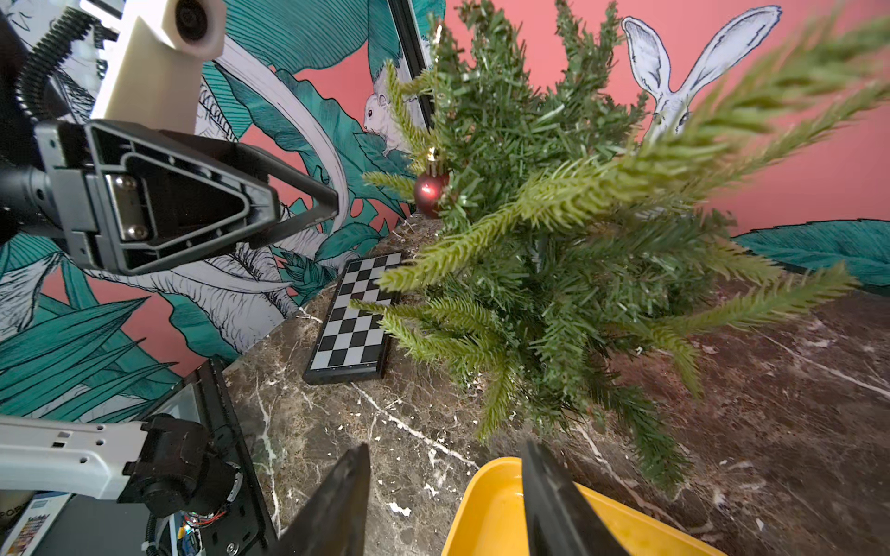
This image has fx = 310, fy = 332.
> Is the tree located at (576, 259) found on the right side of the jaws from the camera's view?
yep
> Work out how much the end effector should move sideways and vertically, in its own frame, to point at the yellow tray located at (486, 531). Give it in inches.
right 1.8 inches, then down 10.7 inches
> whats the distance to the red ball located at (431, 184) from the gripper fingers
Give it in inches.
approx. 5.2 inches
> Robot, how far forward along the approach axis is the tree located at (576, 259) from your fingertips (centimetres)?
approx. 13.3 centimetres
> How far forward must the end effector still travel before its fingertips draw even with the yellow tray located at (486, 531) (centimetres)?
approx. 12.3 centimetres
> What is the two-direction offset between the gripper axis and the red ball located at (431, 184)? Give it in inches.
left 0.3 inches, then up 2.3 inches
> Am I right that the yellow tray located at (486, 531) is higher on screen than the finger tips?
nope
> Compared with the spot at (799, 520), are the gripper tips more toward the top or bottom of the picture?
top
